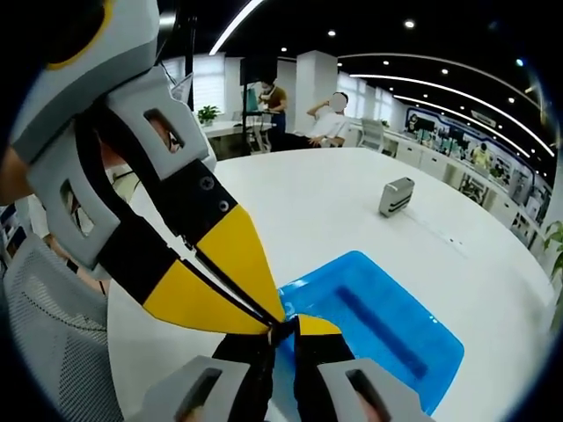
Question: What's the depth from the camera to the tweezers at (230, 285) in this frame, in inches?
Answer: 2.5

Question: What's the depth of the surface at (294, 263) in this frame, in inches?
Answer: 9.5

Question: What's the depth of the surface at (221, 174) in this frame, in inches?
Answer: 20.0

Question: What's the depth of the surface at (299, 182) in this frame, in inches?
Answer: 18.3

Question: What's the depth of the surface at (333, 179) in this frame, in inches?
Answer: 19.5

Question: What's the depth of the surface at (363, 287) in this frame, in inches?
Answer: 7.0

